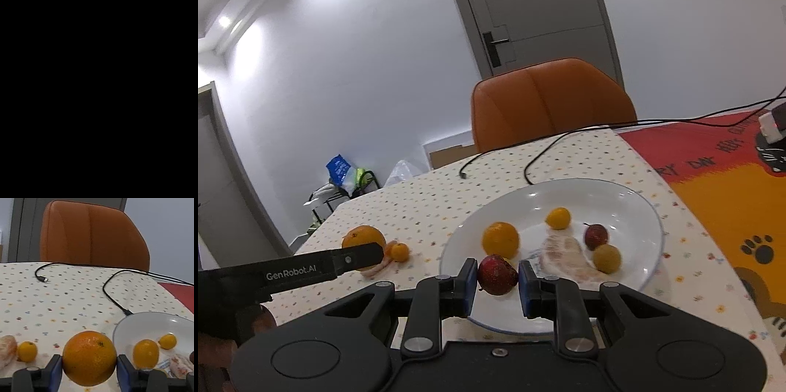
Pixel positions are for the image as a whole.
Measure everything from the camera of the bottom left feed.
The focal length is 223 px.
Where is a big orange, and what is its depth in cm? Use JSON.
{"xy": [89, 357], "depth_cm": 13.9}
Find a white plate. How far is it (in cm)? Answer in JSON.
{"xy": [170, 321], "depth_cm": 34.9}
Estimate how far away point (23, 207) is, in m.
1.450
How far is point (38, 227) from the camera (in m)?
1.571
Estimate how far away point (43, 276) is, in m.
0.451
